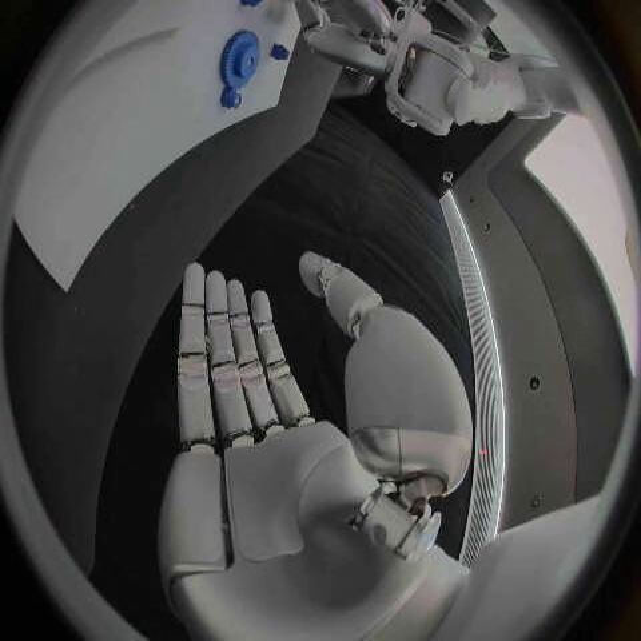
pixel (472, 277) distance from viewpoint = 142.0 cm
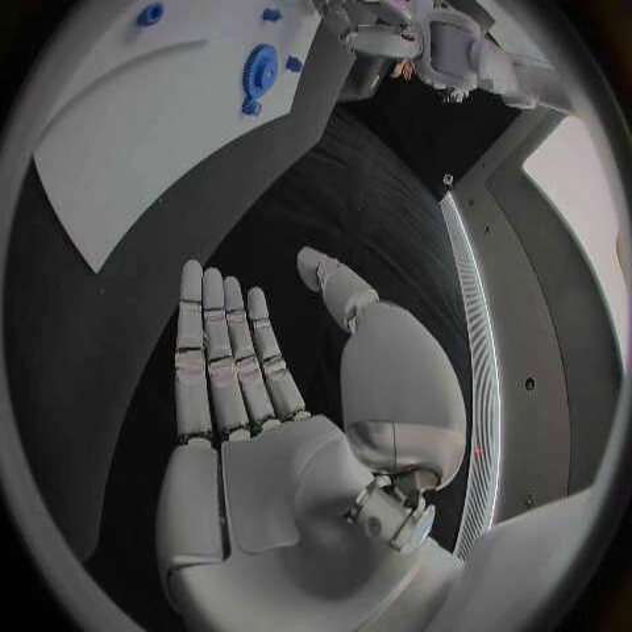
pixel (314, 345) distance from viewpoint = 67.6 cm
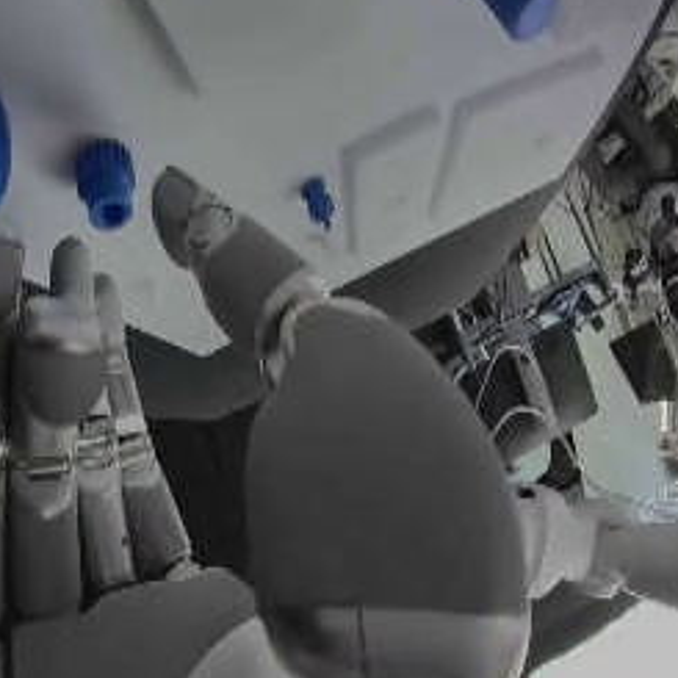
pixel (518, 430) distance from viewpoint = 134.9 cm
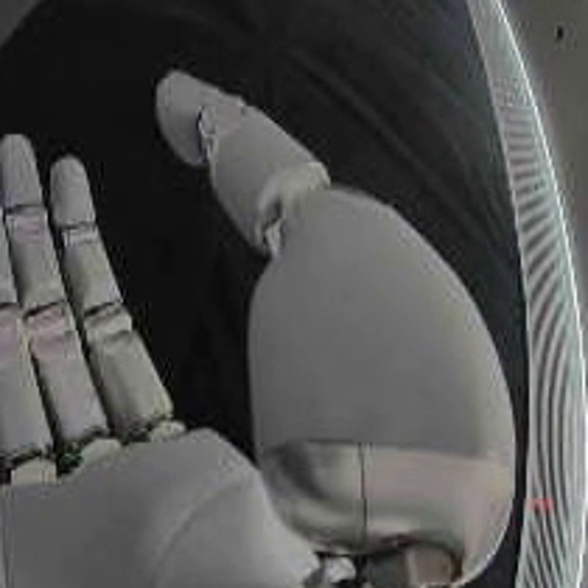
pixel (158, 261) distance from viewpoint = 60.9 cm
